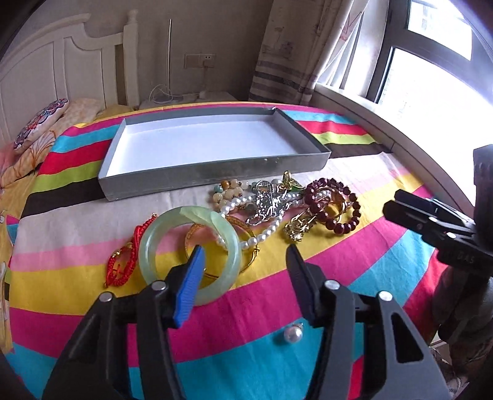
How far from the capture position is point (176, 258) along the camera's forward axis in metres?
0.144

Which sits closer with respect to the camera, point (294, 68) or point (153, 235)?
point (153, 235)

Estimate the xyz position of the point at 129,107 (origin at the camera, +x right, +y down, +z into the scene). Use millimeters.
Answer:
(-609, -503, 770)

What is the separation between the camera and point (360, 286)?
14.4cm

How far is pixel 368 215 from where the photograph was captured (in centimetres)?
21.3

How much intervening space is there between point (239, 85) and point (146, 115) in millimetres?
951

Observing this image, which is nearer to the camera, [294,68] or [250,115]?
[250,115]

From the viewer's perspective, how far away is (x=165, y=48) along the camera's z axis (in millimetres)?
663

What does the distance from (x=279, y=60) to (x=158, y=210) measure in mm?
866

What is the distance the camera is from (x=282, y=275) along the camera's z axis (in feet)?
0.483

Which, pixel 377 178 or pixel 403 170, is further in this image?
pixel 403 170

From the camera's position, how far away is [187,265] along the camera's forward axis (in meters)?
0.093

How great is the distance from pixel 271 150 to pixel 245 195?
0.109 meters

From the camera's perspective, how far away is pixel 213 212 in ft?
0.452

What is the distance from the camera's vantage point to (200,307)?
0.396ft

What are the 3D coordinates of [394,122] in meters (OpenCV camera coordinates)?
(0.489, -0.263, 0.442)

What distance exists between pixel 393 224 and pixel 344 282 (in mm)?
140
